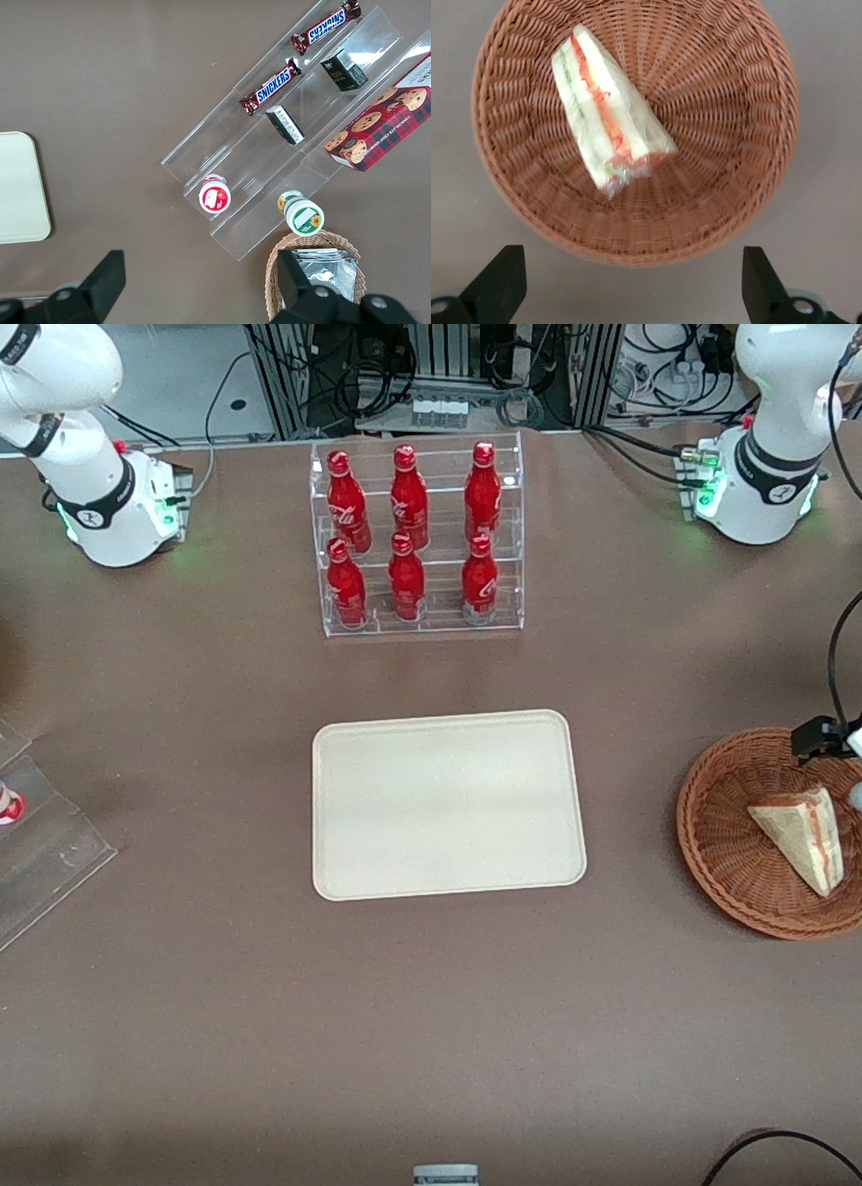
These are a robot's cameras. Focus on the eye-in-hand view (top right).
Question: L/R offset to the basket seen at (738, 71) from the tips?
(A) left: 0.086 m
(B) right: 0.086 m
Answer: (B)

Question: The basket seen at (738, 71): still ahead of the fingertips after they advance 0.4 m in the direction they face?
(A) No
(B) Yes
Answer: (A)

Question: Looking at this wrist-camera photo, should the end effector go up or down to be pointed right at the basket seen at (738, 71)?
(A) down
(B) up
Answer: (B)

